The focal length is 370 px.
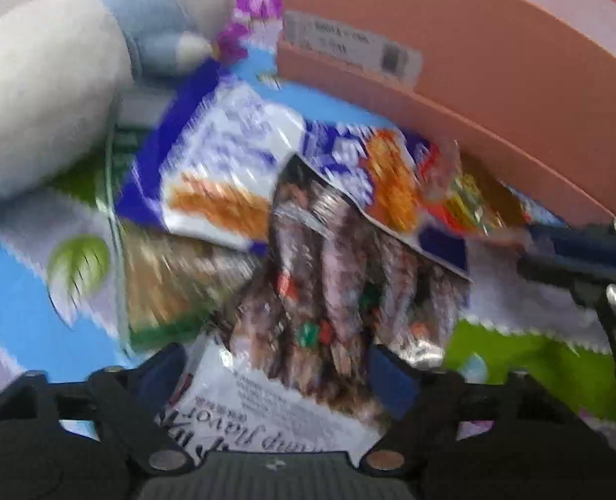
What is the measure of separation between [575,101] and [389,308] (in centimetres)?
15.4

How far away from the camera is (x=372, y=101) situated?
0.749 ft

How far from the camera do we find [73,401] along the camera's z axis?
7.4 cm

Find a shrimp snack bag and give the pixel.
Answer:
(327, 274)

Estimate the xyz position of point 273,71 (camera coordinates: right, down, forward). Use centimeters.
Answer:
(-2.3, -13.1, 24.8)

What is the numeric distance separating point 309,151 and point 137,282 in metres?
0.11

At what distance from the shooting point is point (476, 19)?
149 millimetres

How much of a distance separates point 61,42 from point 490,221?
244 mm

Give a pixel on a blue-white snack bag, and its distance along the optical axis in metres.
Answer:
[228,161], 0.175 metres

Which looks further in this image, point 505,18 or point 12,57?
point 505,18

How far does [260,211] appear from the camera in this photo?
6.66 inches

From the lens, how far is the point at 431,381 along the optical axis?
97 mm

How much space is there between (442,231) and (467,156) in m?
0.06

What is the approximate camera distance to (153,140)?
0.583 feet

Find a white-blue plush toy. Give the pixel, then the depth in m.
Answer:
[30,92], 0.124 m

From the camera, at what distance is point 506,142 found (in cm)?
19.9

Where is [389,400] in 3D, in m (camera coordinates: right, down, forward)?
(0.028, 0.050, 0.115)

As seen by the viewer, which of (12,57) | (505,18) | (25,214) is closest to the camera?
(12,57)

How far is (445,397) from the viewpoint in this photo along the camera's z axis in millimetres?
86

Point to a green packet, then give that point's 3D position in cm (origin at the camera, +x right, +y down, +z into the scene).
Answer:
(159, 274), at (-6.9, 1.1, 16.2)

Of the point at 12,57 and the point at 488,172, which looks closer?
the point at 12,57
